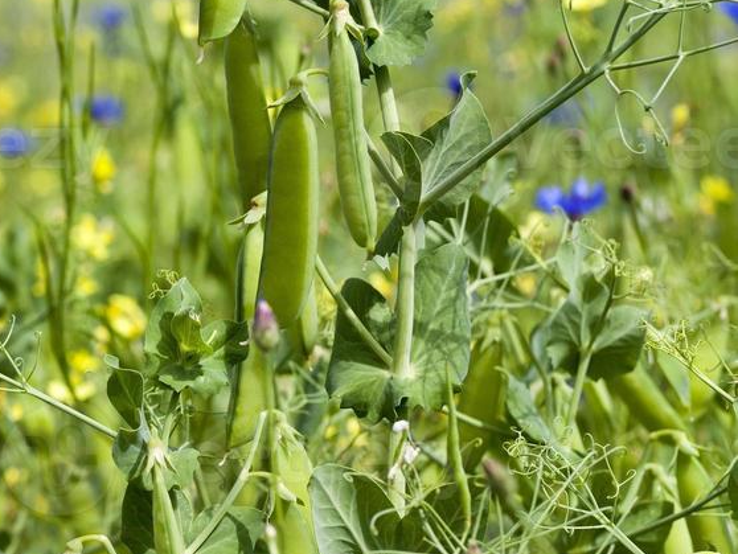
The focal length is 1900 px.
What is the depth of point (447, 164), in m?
0.567
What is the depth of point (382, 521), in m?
0.569
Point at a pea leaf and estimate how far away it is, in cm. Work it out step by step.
Location: (441, 325)
Opposite edges: (434, 410), (446, 245)
Span in pixels = √((446 - 434)² + (410 - 245)²) = 165 px
True span ≈ 5.1 cm
Depth = focal length × true span / span in pixels = 1900 × 5.1 / 165 = 58.7 cm
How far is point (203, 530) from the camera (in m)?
0.565
